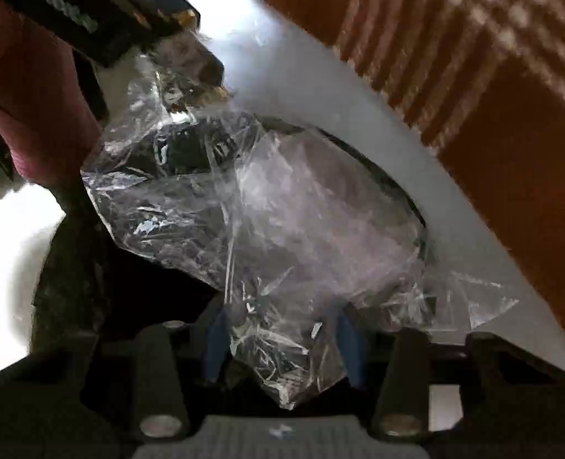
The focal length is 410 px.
is the surface at <252, 60> more distant from the lens than the surface at <17, 186>
1) Yes
2) No
2) No
I'd like to know the distance between the surface at <90, 20> and the surface at <252, 60>.
1) 10.9 cm
2) 26.0 cm
3) 7.0 cm
4) 16.8 cm
2) 26.0 cm
Depth ordering question: the surface at <411, 123> in front of the surface at <514, 149> relative to the camera?
1) Yes
2) No
2) No
In the actual world, the surface at <460, 166> is how far from the surface at <411, 123>?
1) 1.9 cm
2) 3.1 cm
2) 3.1 cm
distance from camera to the surface at <460, 166>?
1) 15.9 cm
2) 10.3 cm
3) 6.6 cm
4) 24.7 cm
1) 15.9 cm
Camera-to-surface at <197, 359> range?
1) 21.0 cm
2) 5.6 cm
3) 8.7 cm
4) 13.5 cm
3) 8.7 cm
Compute the depth of the surface at <90, 20> in camera coordinates.
1) 5.5 cm
2) 11.2 cm
3) 7.8 cm
2) 11.2 cm
